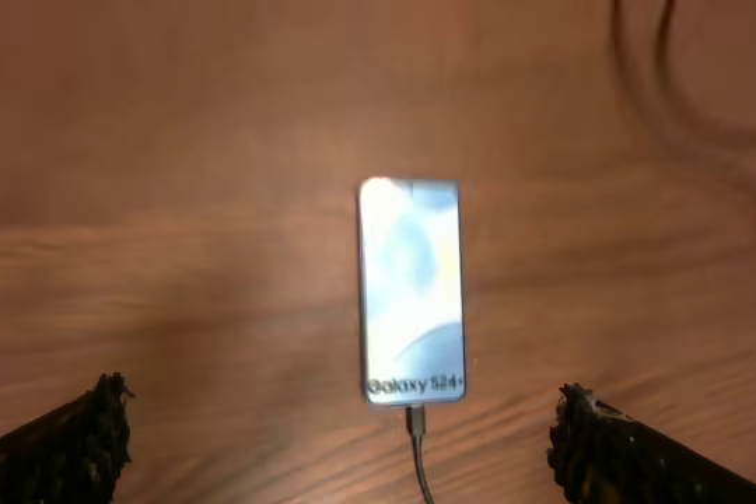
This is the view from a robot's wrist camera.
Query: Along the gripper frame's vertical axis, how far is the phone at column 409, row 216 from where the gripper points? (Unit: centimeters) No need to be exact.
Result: down: 5 centimeters
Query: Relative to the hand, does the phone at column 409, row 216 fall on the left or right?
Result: right
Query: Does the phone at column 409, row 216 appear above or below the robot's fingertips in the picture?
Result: above
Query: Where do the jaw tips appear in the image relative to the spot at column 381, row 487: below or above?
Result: above
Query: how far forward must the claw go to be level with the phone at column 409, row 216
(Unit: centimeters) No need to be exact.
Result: 24 centimeters
